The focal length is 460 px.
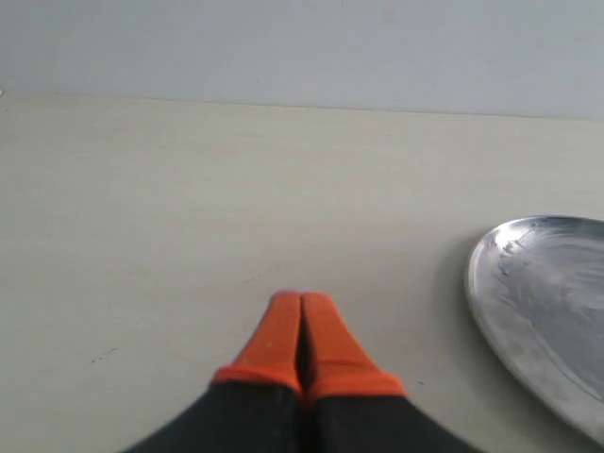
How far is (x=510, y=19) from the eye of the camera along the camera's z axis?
0.604m

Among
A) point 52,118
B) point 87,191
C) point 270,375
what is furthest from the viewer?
point 52,118

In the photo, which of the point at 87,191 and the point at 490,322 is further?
the point at 87,191

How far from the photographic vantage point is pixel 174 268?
0.380 m

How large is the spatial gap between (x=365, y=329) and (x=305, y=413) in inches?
9.94

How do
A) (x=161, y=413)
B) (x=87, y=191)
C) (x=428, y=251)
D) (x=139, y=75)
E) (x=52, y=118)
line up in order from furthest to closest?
1. (x=139, y=75)
2. (x=52, y=118)
3. (x=87, y=191)
4. (x=428, y=251)
5. (x=161, y=413)

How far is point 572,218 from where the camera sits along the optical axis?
0.443 meters

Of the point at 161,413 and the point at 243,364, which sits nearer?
the point at 243,364

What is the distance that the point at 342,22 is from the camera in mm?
598

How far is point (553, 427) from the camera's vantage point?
0.290m

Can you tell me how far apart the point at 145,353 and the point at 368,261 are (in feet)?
0.630

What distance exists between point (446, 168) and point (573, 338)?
248mm

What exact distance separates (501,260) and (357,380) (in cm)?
36.2

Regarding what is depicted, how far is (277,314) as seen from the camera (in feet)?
0.339

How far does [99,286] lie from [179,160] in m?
0.195

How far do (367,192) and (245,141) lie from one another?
171 millimetres

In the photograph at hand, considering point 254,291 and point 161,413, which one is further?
point 254,291

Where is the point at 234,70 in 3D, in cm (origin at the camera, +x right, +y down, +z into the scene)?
(-8.8, -18.3, 62.9)

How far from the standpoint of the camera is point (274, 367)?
0.266 ft

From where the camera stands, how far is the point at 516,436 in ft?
0.929

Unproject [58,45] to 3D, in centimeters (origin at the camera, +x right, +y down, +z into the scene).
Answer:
(-30.8, -20.4, 60.0)

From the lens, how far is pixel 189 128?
58.3 cm

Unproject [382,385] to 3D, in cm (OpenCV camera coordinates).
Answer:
(1.4, 3.0, 7.8)
